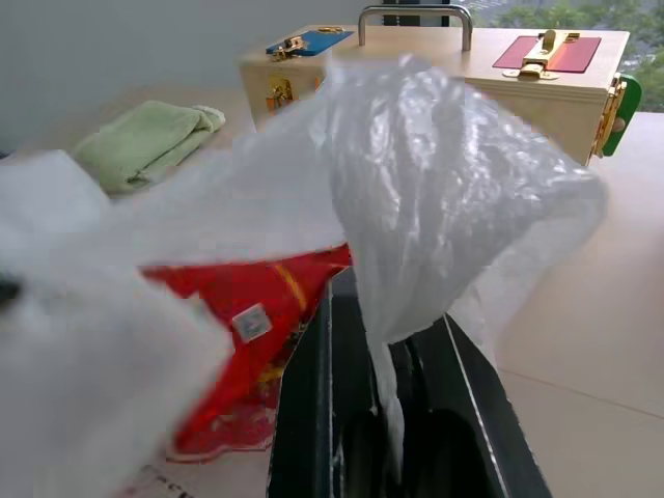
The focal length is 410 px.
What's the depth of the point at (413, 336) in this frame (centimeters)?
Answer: 6.6 cm.
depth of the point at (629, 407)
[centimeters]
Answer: It's about 21.9 cm away.
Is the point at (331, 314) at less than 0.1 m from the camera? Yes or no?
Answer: Yes
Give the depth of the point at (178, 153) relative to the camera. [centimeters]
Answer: Close to 48.0 cm.
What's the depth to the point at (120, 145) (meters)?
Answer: Somewhere near 0.482 m.
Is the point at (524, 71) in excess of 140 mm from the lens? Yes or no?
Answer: Yes
